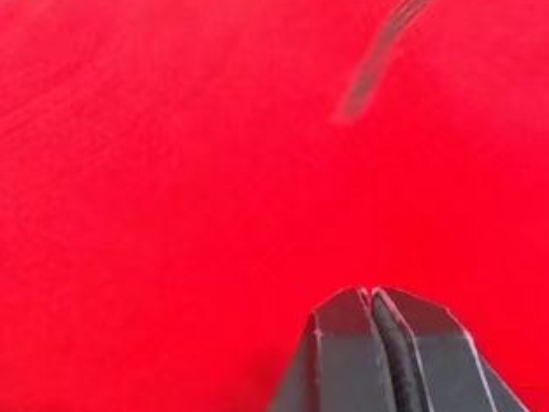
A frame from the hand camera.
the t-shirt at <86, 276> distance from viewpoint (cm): 11
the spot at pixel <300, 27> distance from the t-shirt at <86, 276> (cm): 8
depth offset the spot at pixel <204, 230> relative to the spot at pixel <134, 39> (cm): -4
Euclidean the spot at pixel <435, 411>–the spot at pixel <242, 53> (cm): 11
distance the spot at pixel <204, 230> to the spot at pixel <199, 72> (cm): 4
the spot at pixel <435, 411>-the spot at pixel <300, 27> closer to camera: spot at pixel <435, 411>
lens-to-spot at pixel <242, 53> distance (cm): 15
